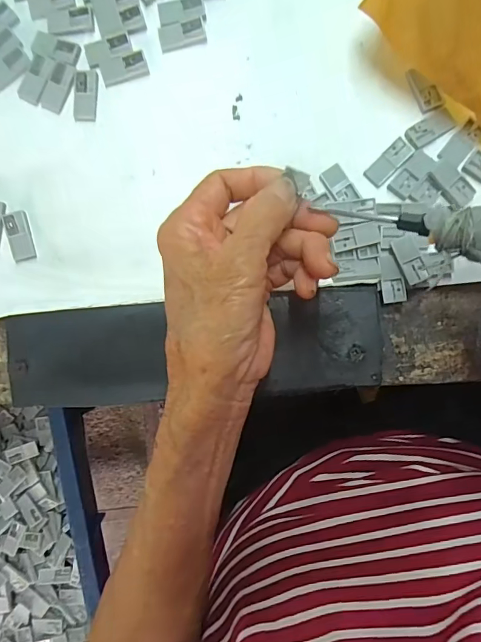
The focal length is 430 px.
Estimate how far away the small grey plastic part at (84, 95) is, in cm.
25.4
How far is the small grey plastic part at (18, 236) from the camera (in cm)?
25.2
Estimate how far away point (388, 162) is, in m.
0.246
